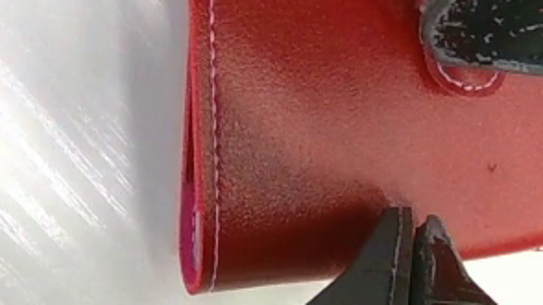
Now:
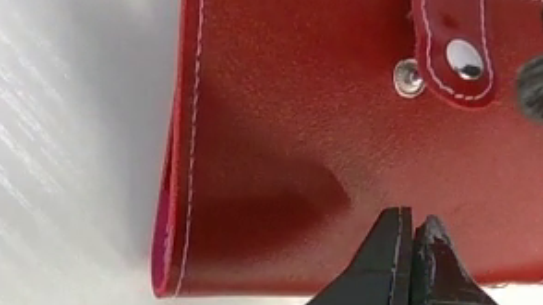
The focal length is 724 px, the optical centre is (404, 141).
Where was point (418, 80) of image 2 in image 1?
hidden
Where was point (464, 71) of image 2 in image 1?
moved
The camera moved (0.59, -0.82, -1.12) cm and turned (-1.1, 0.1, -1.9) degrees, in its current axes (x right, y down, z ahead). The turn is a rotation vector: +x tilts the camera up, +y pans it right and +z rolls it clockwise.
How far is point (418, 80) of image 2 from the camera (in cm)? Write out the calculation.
Same point in image 1: hidden, so can't triangulate
Estimated depth ≈ 15.9 cm
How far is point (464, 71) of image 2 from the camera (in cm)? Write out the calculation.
Same point in image 1: it moved, so can't triangulate
Estimated depth ≈ 15.3 cm
